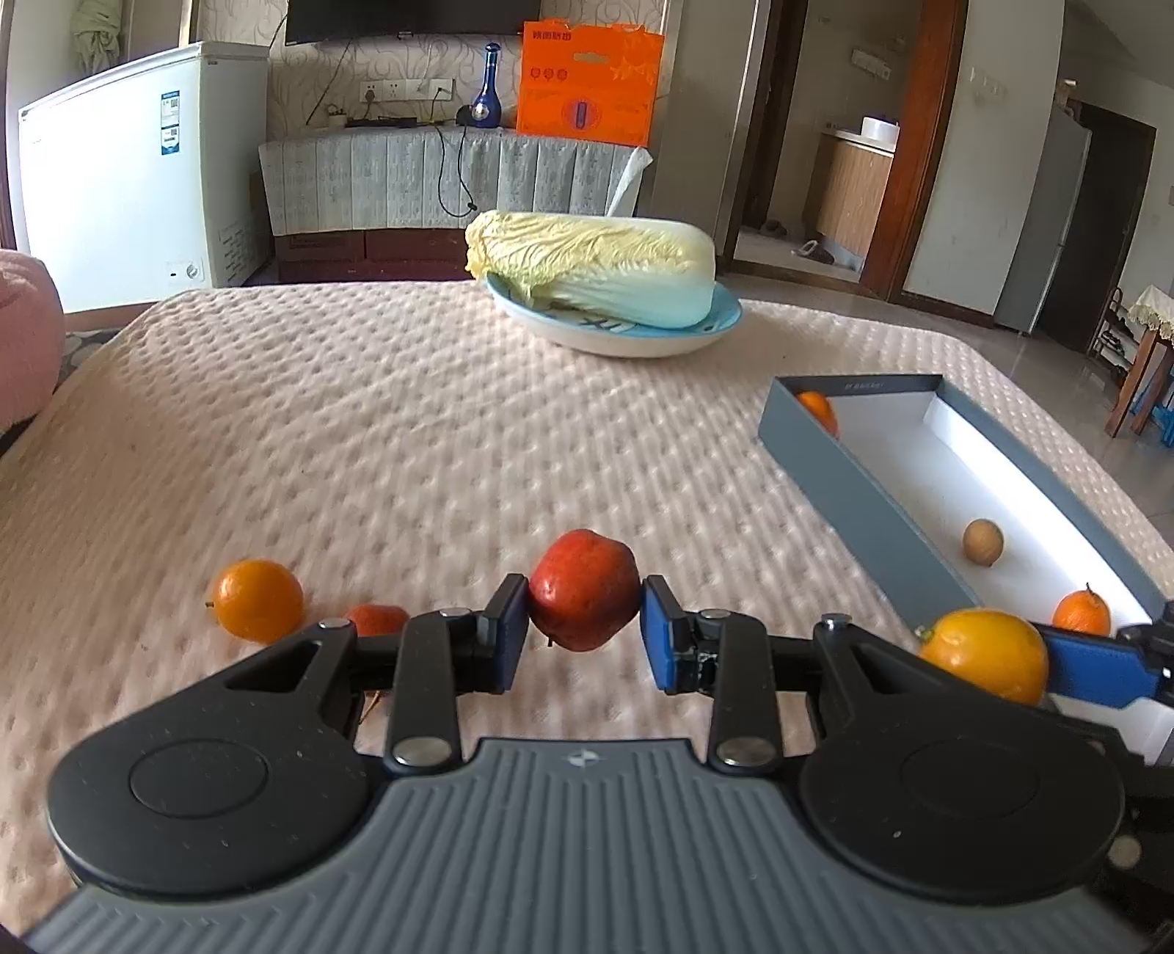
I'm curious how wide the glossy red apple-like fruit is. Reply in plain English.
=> I'd say 3.2 centimetres.
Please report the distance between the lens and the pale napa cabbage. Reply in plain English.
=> About 37.7 centimetres.
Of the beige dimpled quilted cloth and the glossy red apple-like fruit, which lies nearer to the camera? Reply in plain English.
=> It's the glossy red apple-like fruit.
